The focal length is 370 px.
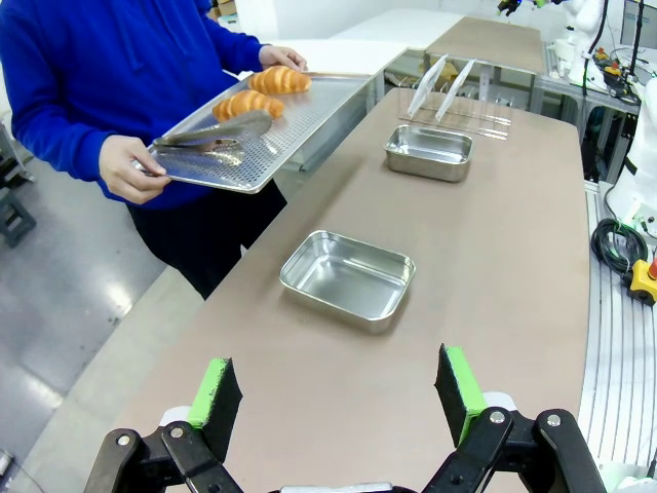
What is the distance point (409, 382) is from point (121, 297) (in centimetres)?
187.8

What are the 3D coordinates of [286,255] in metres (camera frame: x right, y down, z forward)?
(-0.075, 0.006, 0.659)

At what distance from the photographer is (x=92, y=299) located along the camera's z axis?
6.153ft

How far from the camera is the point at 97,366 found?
1559 millimetres

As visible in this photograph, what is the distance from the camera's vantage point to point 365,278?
0.603 meters

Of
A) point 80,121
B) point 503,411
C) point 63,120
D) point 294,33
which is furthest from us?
point 294,33

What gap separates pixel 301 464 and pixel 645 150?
94.5 centimetres

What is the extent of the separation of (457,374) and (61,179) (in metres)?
4.130

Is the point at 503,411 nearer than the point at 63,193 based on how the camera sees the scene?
Yes

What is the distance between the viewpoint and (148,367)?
1.542 m

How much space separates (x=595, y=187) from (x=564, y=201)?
14.94 inches

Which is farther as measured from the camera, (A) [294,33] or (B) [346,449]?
(A) [294,33]

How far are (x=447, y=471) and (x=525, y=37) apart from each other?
2.706 meters

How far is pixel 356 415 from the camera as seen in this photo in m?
0.448

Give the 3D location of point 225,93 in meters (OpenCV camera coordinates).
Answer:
(-0.224, -0.341, 0.736)

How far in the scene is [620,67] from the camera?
146.9cm

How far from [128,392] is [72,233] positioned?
5.181ft

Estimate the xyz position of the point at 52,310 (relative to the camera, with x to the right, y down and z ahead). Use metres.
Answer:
(-1.714, 0.363, 1.846)

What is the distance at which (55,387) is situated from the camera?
4.847 ft

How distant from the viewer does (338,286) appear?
59.8cm

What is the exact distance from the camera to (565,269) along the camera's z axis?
56.2 centimetres

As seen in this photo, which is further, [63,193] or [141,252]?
[63,193]

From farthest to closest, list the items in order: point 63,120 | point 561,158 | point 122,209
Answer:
point 122,209 > point 561,158 > point 63,120
